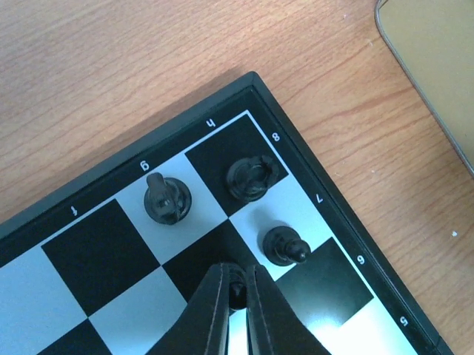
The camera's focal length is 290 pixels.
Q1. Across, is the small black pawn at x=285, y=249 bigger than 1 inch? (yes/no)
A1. no

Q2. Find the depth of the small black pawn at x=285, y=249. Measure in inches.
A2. 4.0 inches

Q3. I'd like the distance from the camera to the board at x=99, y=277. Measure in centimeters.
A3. 10.7 centimeters

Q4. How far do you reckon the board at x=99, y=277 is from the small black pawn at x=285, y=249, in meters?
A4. 0.069 meters

